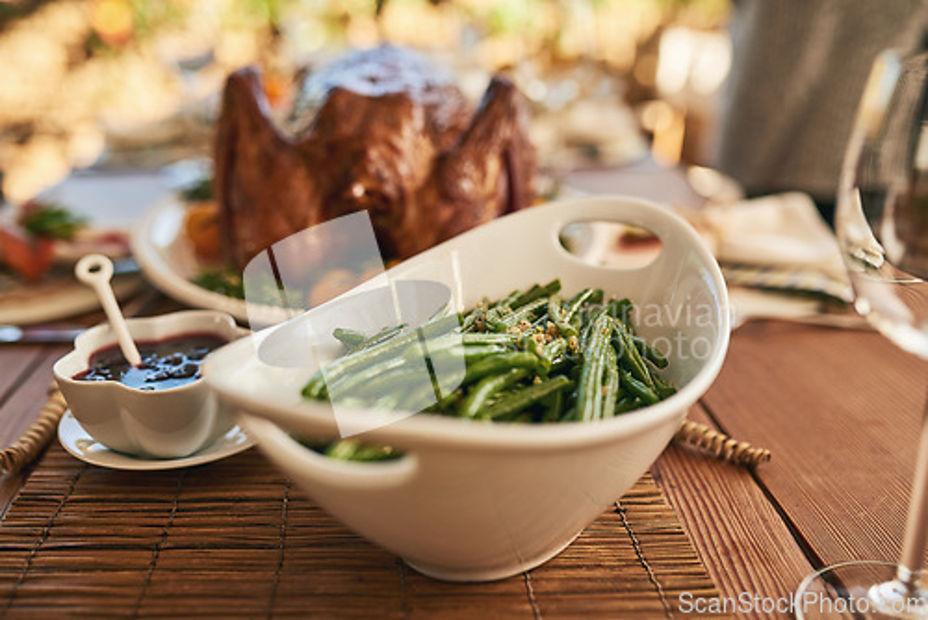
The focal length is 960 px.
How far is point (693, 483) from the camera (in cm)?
55.7
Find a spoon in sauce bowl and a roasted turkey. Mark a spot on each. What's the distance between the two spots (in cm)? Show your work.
Spoon in sauce bowl: pixel (108, 301), depth: about 55.3 cm
Roasted turkey: pixel (370, 155), depth: about 76.1 cm
Difference across the image: about 17.6 cm
Depth difference = 76.1 - 55.3 = 20.8 cm
Distance = sqrt(difference across the image^2 + depth difference^2) = sqrt(17.6^2 + 20.8^2) = 27.2 cm
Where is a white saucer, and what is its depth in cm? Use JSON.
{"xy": [140, 463], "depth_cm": 53.6}
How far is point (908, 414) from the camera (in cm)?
62.8
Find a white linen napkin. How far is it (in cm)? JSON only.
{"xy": [776, 244], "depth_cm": 82.6}
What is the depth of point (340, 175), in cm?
77.0
